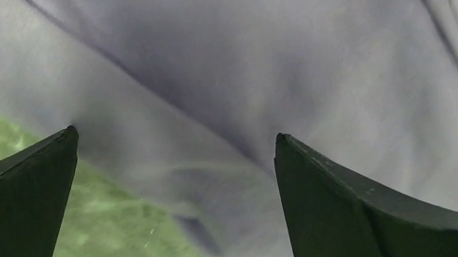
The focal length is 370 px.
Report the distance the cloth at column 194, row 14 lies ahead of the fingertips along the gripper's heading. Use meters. 0.034 meters
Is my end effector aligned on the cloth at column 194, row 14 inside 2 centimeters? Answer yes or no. No
